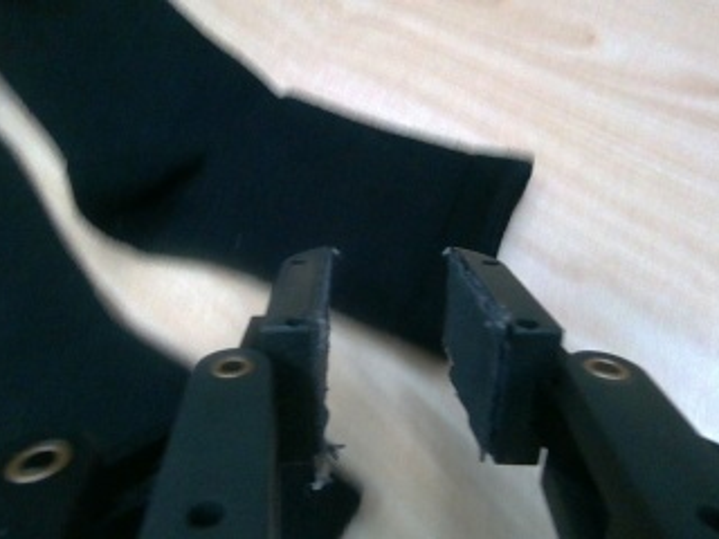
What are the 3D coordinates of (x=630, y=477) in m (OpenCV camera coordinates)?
(0.029, 0.022, 0.053)

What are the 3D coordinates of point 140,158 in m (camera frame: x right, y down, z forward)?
(-0.081, -0.041, 0.177)

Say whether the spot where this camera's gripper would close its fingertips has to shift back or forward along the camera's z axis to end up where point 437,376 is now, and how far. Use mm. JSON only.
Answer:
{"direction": "forward", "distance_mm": 29}

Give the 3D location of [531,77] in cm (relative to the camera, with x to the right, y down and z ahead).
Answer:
(6.6, -7.4, 18.9)

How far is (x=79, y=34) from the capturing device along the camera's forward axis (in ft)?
0.676

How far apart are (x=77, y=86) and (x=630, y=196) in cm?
21.5

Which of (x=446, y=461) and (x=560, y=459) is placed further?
(x=446, y=461)

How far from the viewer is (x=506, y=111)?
0.183 m

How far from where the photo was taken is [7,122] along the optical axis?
0.198m

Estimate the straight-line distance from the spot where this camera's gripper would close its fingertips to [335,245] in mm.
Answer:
49

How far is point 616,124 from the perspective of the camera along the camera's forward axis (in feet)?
0.580

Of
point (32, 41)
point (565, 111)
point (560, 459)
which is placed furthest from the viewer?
point (32, 41)

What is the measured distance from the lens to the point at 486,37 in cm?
20.0

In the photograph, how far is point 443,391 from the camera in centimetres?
13.9

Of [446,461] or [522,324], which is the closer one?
[522,324]

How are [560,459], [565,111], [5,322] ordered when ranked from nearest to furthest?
1. [560,459]
2. [5,322]
3. [565,111]

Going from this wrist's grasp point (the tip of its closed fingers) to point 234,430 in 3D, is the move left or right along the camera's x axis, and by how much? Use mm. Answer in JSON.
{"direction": "left", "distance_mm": 19}

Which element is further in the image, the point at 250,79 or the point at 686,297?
the point at 250,79

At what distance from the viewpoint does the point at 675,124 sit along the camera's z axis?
0.575ft

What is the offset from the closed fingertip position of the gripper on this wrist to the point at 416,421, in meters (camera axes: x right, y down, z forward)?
(0.011, 0.036, 0.024)

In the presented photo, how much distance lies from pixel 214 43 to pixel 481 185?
13.0 centimetres

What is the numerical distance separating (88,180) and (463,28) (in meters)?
0.160

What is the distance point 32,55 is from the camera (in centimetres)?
20.6

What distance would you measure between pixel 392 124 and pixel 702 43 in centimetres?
12.3

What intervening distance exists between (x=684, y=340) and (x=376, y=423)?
0.297 feet

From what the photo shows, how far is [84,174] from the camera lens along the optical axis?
175 mm
